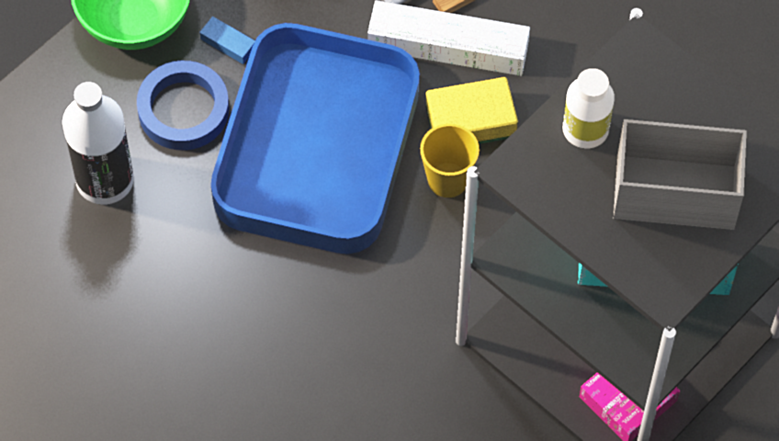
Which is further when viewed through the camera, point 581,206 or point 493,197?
point 493,197

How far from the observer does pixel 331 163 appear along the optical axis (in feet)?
10.113

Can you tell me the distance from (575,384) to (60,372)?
1.895ft

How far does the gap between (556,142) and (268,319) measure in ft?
1.686

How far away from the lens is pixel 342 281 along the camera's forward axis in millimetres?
3018

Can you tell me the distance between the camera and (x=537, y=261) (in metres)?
2.795

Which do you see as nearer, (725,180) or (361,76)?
(725,180)

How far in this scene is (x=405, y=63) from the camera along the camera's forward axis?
10.226ft

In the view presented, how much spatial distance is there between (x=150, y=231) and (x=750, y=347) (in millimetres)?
697

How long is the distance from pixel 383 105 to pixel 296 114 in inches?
4.07

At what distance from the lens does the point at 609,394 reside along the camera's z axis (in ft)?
9.562

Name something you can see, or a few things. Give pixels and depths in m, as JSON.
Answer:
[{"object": "cup", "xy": [448, 158], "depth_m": 3.075}, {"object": "bottle", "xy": [589, 109], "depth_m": 2.562}]

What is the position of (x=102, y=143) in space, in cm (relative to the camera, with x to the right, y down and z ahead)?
(-31.8, -8.5, 293.4)

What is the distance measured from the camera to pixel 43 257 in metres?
3.030

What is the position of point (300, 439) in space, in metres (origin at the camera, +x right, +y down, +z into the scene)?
(-0.098, 0.243, 2.933)

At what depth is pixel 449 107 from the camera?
3.076 metres

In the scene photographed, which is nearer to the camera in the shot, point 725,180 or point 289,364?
point 725,180

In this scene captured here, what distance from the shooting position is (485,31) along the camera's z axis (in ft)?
10.232
